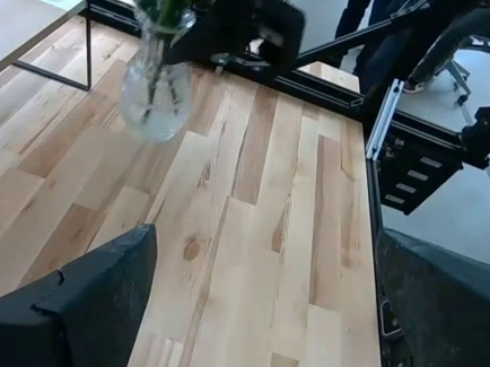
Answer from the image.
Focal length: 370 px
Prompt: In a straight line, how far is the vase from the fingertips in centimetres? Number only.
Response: 28.8

